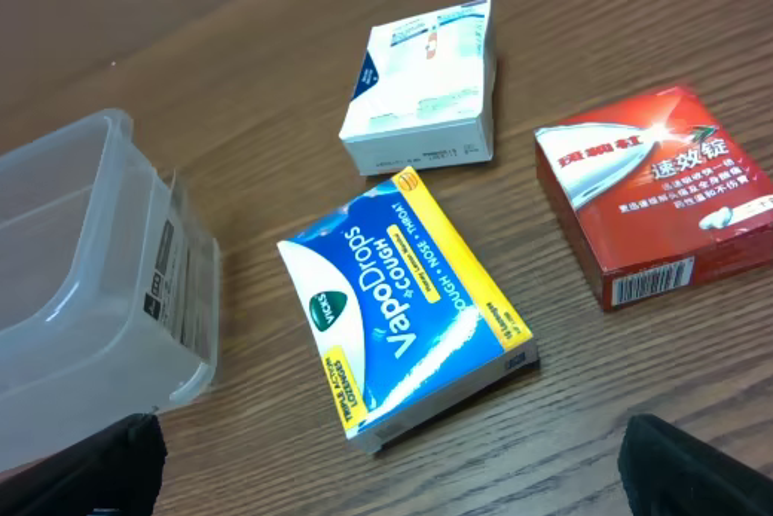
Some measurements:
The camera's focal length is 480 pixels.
Ignoring left-right and up-down, how far ahead of the fingers along the tool axis is the container at 100,362?
A. 2.2 inches
B. 3.8 inches
=> B
What's the horizontal offset of the container at 100,362 from the tool tip in this view?
A. 4.8 inches to the left
B. 4.8 inches to the right
=> A
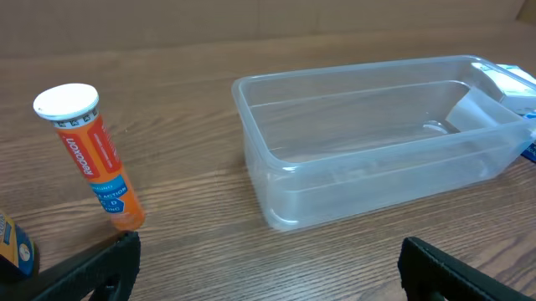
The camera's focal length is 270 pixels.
Ignoring left-right and up-down, how far ahead of the fingers along the tool axis is the container at 374,135?
A. 10.8 inches
B. 18.0 inches
C. 30.0 inches
D. 49.9 inches
=> A
What's the horizontal offset of the container at 374,135 from the tool tip in this view?
A. 5.7 inches to the right
B. 5.7 inches to the left
=> A
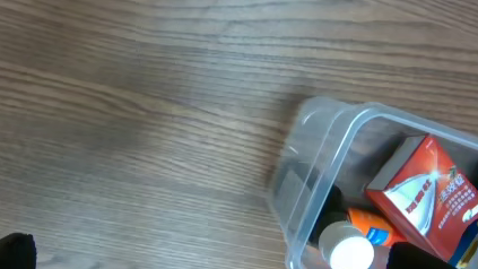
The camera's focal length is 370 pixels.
Ignoring left-right and up-down, how far ahead of the fingers along the tool axis is the container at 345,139?
A. 5.2 inches
B. 3.3 inches
=> A
What's the horizontal offset of the container from the tool tip in this view?
A. 3.3 inches to the left
B. 3.3 inches to the right
=> B
